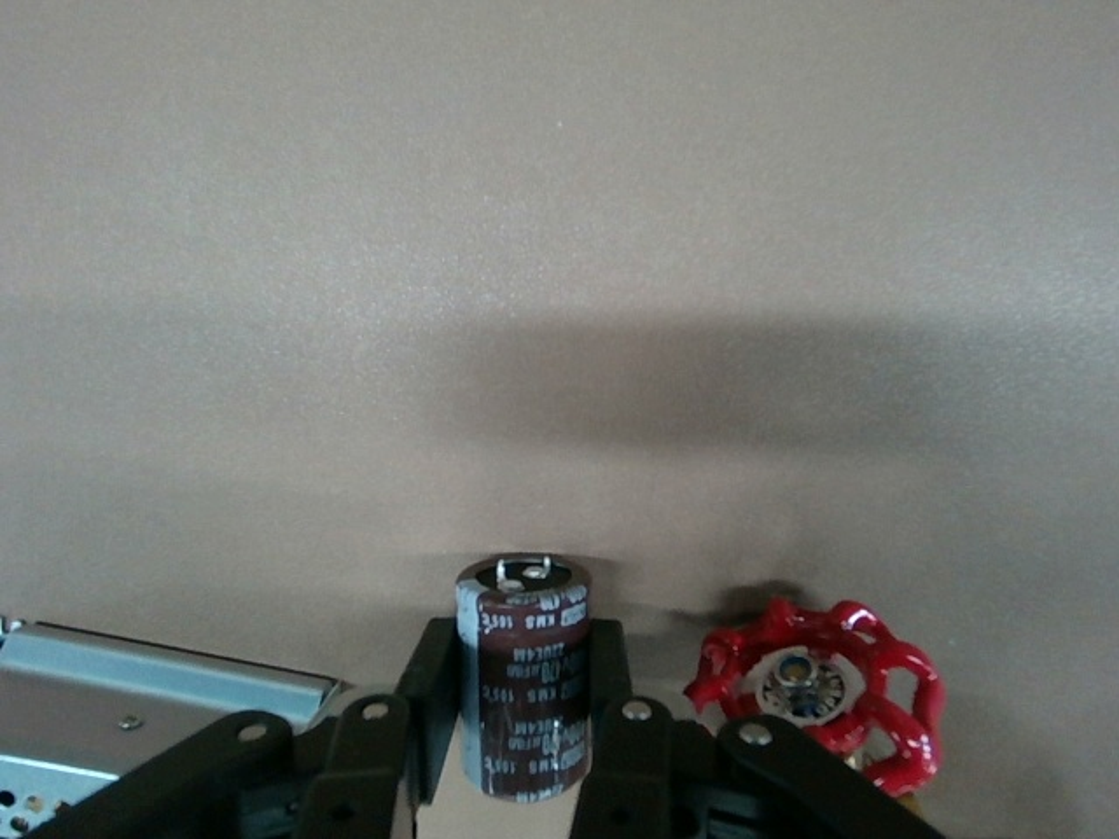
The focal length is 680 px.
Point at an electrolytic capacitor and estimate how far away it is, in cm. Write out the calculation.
Pixel: (525, 672)
Edges: (522, 554), (526, 802)
Apparent span = √((526 - 522)² + (802 - 554)²) = 248 px
Physical span ≈ 5.3 cm
Distance = focal length × physical span / apparent span = 680 × 5.3 / 248 = 14.5 cm
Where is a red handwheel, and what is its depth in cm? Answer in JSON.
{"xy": [812, 689], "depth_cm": 13.4}
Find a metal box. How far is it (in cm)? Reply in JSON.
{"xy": [142, 701], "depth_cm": 15.9}
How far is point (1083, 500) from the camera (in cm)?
15.6
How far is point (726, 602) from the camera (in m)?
0.16
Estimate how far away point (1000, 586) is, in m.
0.16
